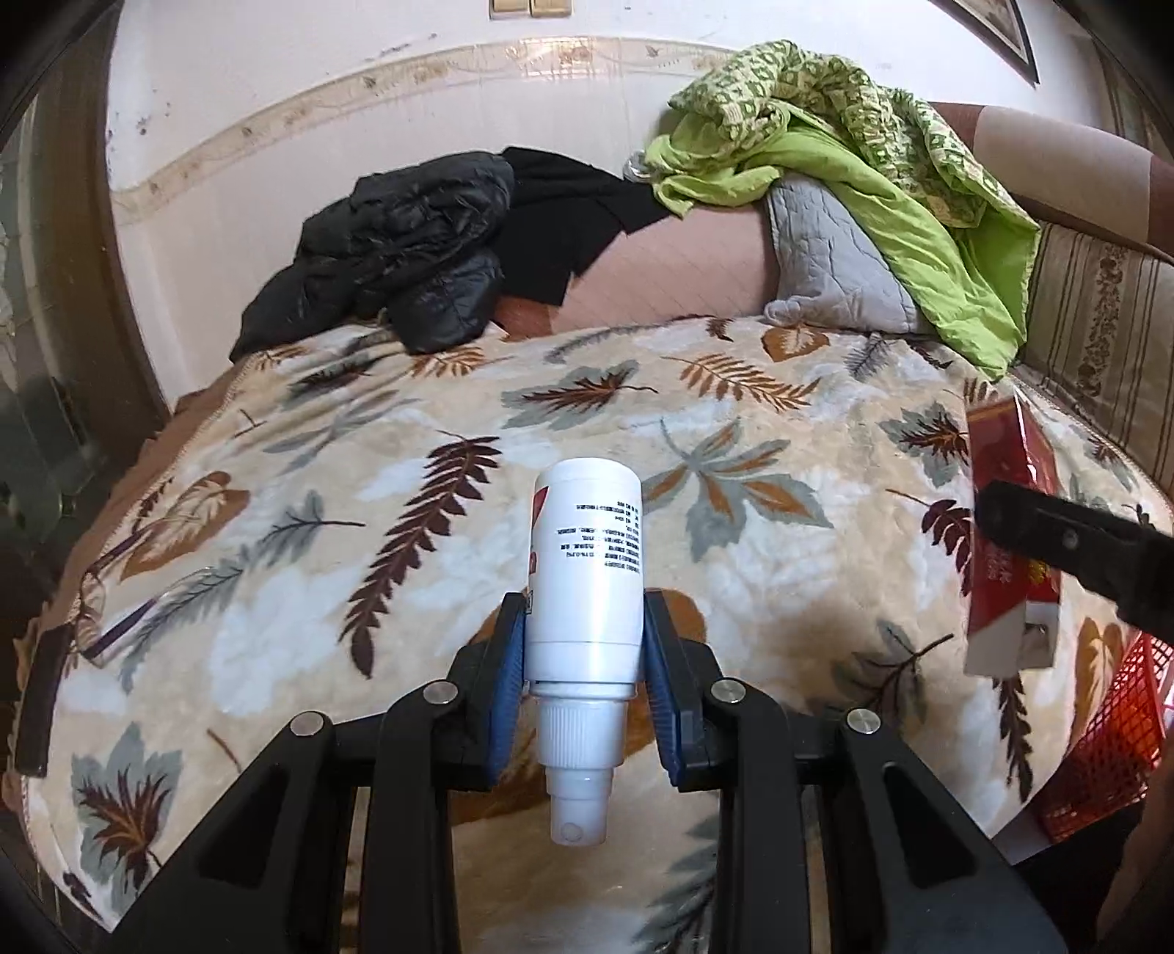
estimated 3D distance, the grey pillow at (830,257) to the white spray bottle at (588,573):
689 mm.
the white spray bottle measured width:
27 mm.
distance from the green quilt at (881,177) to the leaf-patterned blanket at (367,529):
887 mm.
